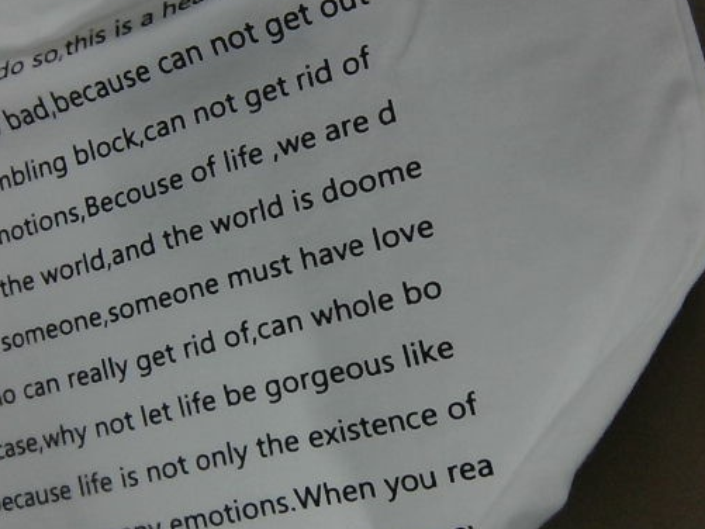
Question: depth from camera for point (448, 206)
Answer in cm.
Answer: 23.5

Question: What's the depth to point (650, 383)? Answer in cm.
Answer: 22.0

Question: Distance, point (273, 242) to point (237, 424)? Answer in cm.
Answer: 7.2

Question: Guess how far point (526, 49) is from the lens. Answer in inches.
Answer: 9.0

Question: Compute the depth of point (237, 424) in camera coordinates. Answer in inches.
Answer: 10.0

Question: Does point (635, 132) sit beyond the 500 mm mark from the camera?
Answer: no

